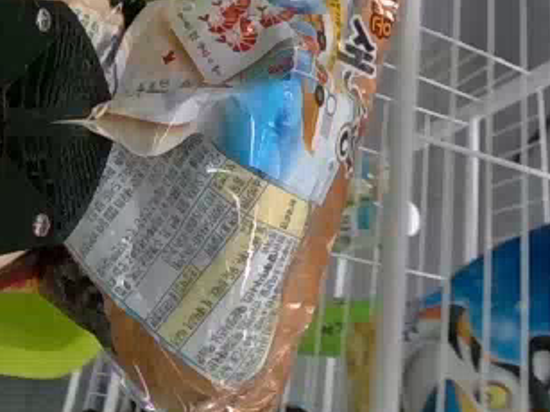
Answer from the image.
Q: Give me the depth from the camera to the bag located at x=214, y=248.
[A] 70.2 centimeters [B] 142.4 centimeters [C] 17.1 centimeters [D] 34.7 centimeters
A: C
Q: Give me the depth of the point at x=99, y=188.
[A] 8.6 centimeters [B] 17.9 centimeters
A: B
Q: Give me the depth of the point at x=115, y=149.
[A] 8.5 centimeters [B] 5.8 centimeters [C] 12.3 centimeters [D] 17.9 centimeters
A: D
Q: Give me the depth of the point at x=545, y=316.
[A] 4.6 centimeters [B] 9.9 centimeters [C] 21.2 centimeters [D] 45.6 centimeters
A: D
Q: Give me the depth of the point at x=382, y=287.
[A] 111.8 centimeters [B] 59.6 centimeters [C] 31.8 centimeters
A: C
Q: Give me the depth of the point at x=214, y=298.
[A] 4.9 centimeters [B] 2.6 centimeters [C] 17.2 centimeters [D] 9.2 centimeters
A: C
